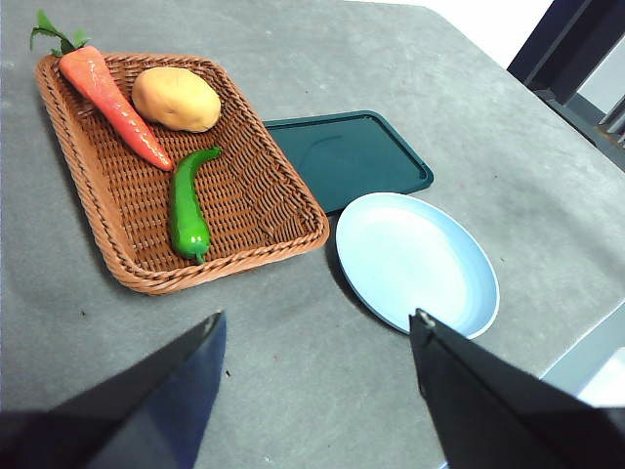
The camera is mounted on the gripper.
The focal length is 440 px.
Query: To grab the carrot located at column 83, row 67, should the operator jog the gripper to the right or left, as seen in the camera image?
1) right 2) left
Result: 2
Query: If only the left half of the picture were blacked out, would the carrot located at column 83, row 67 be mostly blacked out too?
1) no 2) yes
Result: 2
